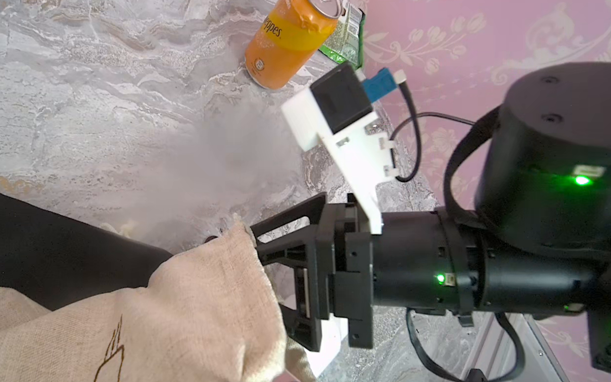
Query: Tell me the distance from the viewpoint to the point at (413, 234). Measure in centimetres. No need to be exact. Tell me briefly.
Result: Maybe 21cm.
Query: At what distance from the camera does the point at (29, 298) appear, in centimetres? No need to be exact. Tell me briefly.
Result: 19cm.
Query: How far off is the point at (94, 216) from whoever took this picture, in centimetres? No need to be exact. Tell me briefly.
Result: Looks like 25cm.
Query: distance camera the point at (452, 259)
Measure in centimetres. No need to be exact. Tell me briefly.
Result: Maybe 20cm.
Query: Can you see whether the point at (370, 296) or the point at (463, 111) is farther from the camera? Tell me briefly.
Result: Probably the point at (463, 111).
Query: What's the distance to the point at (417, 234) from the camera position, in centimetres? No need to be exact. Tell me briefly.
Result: I'd estimate 21cm.
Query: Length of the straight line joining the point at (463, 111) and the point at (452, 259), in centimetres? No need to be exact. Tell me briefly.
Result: Around 48cm, point to point.
